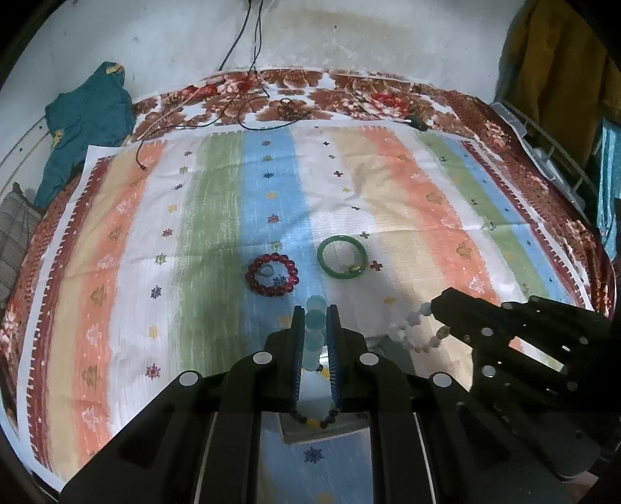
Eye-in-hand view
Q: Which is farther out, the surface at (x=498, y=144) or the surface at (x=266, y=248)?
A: surface at (x=498, y=144)
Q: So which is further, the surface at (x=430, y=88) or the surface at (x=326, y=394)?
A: surface at (x=430, y=88)
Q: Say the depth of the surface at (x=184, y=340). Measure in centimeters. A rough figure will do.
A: 26
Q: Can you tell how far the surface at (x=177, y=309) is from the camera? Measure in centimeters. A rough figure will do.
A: 28
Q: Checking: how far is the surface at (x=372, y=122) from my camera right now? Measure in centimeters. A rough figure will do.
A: 62
